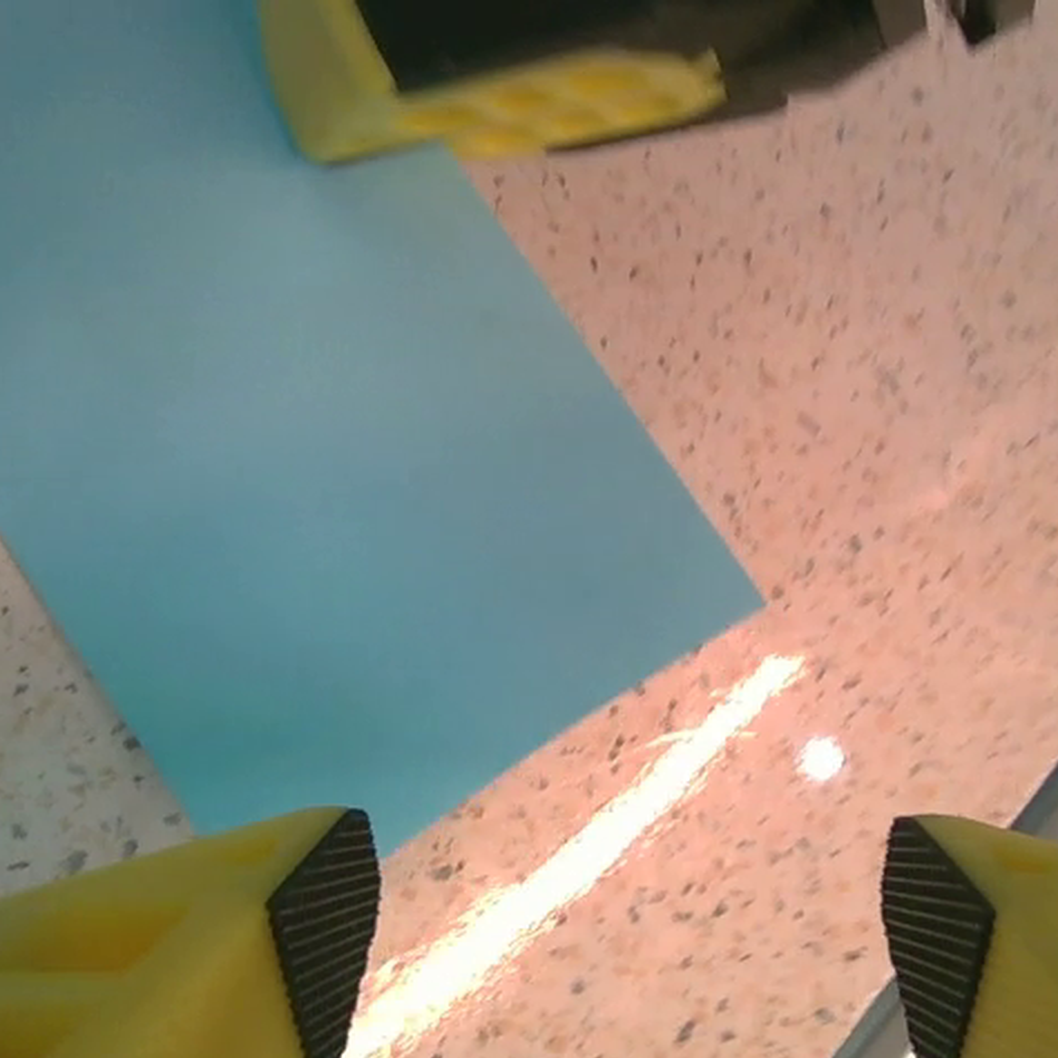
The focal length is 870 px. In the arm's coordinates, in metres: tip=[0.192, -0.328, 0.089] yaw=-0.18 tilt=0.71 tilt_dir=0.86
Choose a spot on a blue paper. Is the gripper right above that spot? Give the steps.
Blue paper: pixel (284, 429)
Going straight down, the gripper lands at: (470, 761)
Offset right in the image ≈ -0.037 m
Offset up in the image ≈ 0.061 m
Image right, in the arm's axes = (cos(yaw), sin(yaw)) = (cos(-0.18), sin(-0.18)) = (0.984, -0.179)
Image up, in the arm's axes = (-sin(yaw), cos(yaw)) = (0.179, 0.984)
Move = offset right × image right + offset up × image up = -0.037 × (0.984, -0.179) + 0.061 × (0.179, 0.984) = (-0.025, 0.067) m
Goal = tip + move = (0.192, -0.328) + (-0.025, 0.067) = (0.167, -0.261) m
Distance to move = √((-0.025)² + 0.067²) = 0.072 m
Lined up (within 0.02 m)? 0.072 ≥ 0.02, so no
